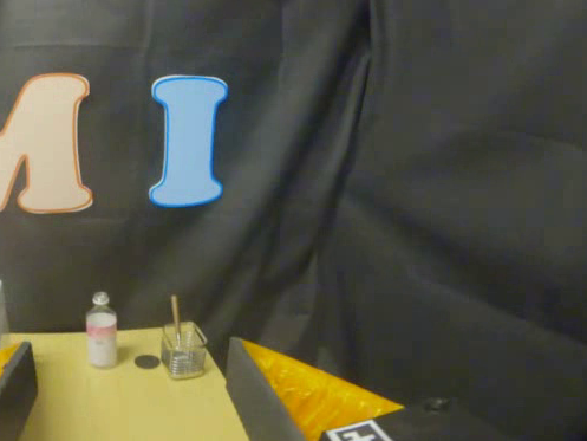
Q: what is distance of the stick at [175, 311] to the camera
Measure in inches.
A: The depth is 29.5 in.
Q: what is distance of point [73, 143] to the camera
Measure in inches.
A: The depth is 24.4 in.
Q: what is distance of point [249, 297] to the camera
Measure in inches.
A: The depth is 37.7 in.
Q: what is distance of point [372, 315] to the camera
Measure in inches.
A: The depth is 35.3 in.
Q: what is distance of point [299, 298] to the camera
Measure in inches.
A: The depth is 40.8 in.
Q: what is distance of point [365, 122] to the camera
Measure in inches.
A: The depth is 36.2 in.
